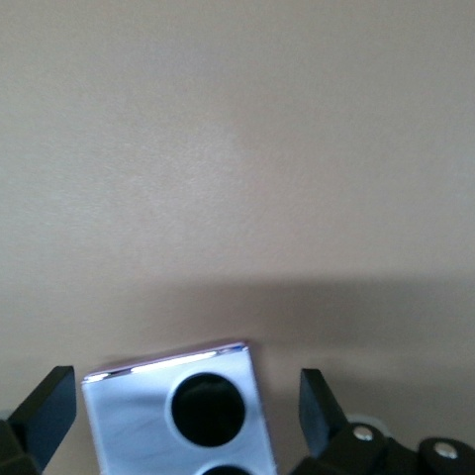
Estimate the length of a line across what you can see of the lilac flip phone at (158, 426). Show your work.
Physical span ≈ 7.4 cm
Opposite edges: (93, 439), (261, 406)
Span in pixels = √((261 − 93)² + (439 − 406)²) = 171 px
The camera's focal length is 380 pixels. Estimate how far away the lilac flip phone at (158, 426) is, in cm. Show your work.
Depth = focal length × physical span ÷ span in pixels = 380 × 7.4 ÷ 171 = 16.4 cm
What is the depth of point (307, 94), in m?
0.18
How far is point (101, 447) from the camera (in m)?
0.17
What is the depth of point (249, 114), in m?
0.18
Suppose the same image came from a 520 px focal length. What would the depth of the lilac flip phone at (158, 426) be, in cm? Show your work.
Depth = focal length × physical span ÷ span in pixels = 520 × 7.4 ÷ 171 = 22.5 cm
